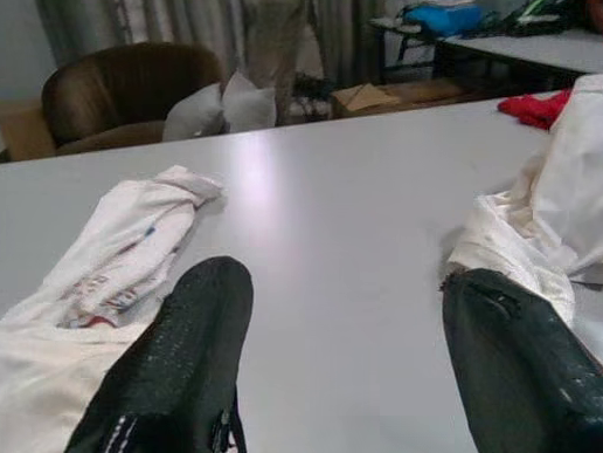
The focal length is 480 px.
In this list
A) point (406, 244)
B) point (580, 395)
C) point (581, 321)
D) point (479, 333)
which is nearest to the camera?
point (580, 395)

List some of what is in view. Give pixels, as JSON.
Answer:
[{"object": "brown armchair", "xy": [130, 89]}]

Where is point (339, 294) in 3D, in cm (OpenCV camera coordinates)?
(2.9, 5.3, 36.2)

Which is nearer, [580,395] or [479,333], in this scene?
[580,395]

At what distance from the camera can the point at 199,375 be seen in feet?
0.21

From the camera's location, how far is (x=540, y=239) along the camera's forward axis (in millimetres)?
338

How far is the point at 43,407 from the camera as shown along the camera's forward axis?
0.731 feet

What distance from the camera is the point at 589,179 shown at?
0.33m

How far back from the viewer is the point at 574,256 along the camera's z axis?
0.33 metres

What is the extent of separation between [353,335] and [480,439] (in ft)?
0.79

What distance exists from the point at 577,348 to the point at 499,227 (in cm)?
28.7

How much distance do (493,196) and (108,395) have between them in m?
0.38

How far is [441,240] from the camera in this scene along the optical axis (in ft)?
1.38

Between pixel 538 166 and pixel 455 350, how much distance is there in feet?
1.13

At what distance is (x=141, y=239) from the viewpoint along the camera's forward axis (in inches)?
17.08

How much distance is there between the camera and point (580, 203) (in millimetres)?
333

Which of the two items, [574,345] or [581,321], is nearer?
[574,345]

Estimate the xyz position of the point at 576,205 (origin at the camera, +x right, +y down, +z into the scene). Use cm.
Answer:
(19.7, -1.5, 33.4)
